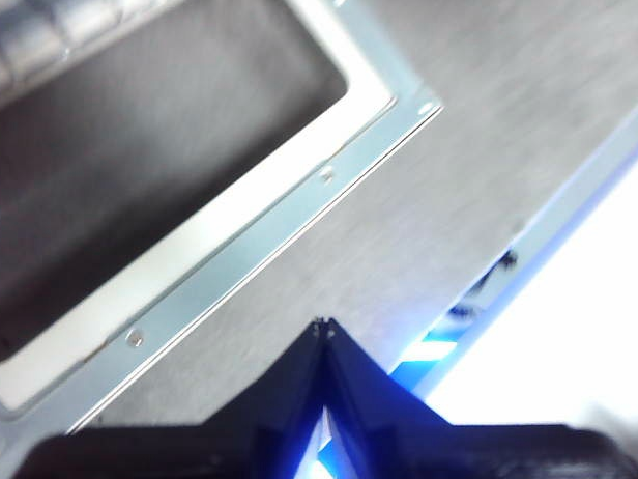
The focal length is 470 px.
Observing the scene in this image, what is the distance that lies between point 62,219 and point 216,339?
0.10 meters

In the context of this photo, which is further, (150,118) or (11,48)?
(150,118)

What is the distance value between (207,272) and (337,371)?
5.39 inches

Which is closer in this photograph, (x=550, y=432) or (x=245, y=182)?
(x=550, y=432)

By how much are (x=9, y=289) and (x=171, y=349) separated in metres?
0.08

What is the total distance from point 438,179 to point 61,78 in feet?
0.77

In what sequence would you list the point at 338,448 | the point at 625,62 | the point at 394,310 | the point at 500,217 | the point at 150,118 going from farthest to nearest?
the point at 625,62
the point at 500,217
the point at 394,310
the point at 150,118
the point at 338,448

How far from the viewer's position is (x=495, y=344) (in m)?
0.33

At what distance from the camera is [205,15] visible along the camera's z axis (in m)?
0.28

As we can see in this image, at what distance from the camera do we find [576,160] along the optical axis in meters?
0.37

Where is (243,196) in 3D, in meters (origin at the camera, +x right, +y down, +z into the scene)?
(-0.038, -0.022, 0.237)

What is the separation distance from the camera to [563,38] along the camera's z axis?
0.38 meters

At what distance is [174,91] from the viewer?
27.2 cm

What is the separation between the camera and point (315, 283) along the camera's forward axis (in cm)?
28.7

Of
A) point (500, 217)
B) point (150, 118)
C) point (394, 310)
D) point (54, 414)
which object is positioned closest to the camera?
point (54, 414)

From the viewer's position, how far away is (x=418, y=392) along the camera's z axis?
0.31m

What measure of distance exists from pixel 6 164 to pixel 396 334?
0.777ft

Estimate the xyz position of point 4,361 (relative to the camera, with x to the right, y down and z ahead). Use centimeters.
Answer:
(-12.9, 5.0, 19.5)

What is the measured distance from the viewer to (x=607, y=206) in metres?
0.38

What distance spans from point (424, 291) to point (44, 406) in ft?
0.71

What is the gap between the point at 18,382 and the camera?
19.4 centimetres

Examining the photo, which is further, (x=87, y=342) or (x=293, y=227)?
(x=293, y=227)

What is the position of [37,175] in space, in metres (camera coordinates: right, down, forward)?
(-0.144, -0.033, 0.244)
